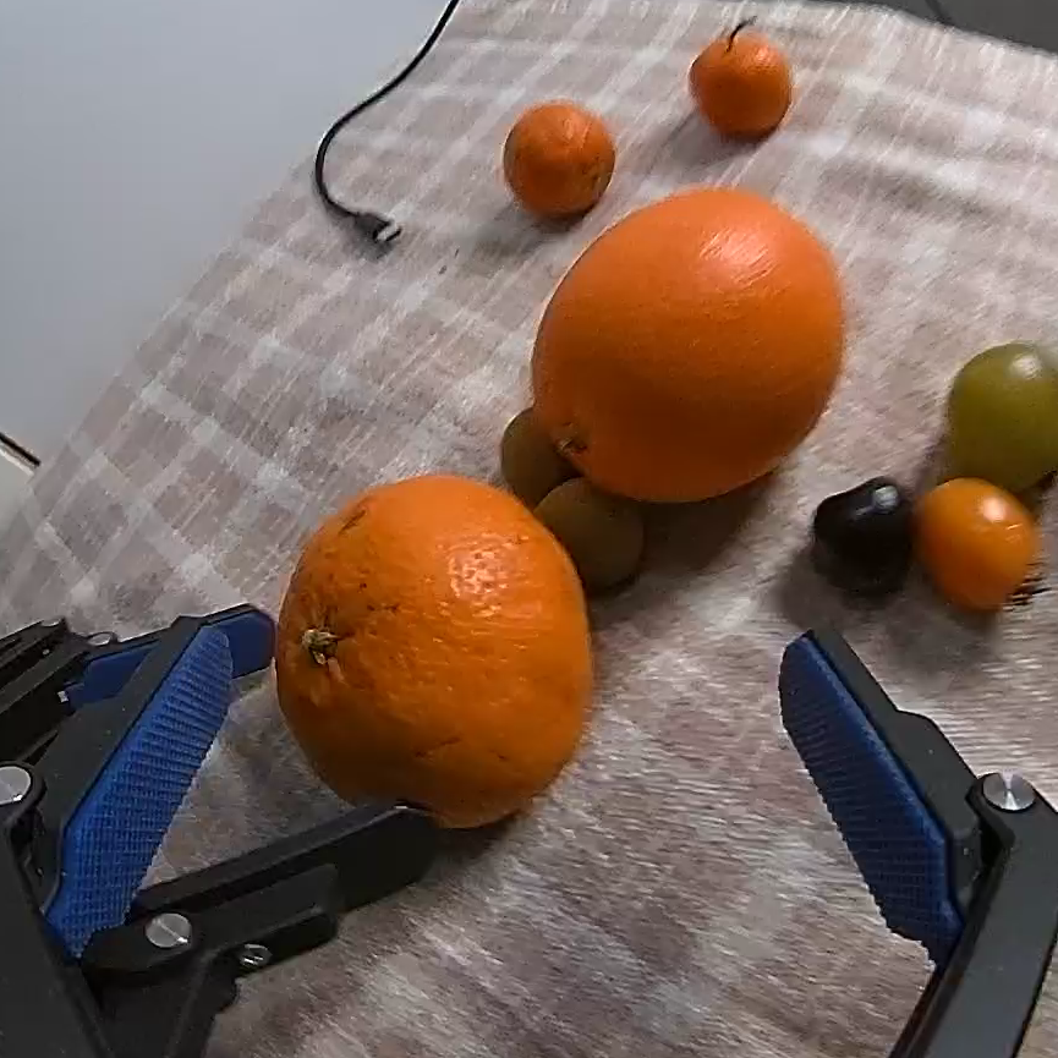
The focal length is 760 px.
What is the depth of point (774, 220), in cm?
14.1
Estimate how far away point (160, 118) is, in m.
0.32
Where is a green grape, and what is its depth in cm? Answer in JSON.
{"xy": [1007, 396], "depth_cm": 13.2}
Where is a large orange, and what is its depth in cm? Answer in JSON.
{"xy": [688, 352], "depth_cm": 13.3}
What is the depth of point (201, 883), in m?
0.09
